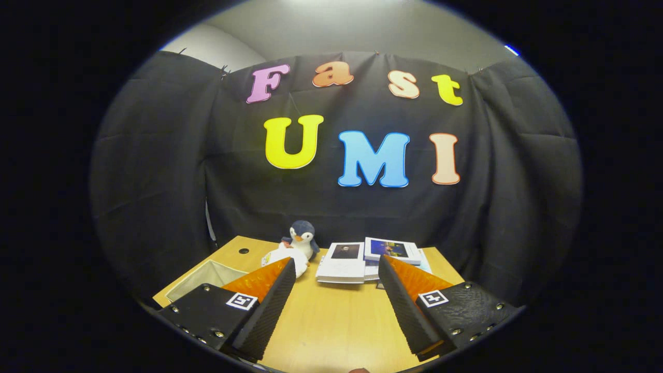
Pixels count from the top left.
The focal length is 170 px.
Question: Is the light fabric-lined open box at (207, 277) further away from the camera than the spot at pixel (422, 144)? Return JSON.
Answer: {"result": false}

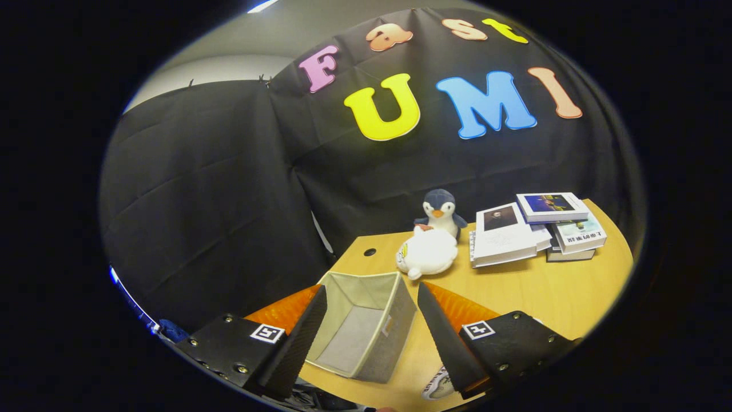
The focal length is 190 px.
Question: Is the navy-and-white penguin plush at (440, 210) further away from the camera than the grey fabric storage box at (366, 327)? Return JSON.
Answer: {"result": true}

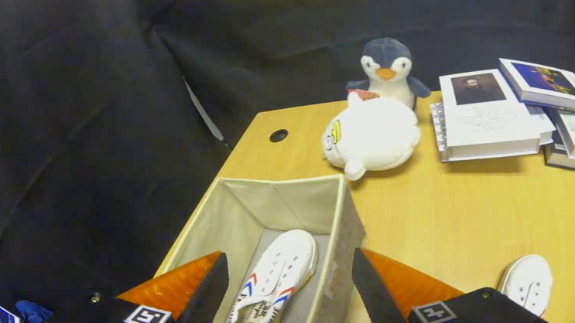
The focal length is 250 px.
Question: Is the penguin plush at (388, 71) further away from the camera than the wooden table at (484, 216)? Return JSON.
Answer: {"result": true}

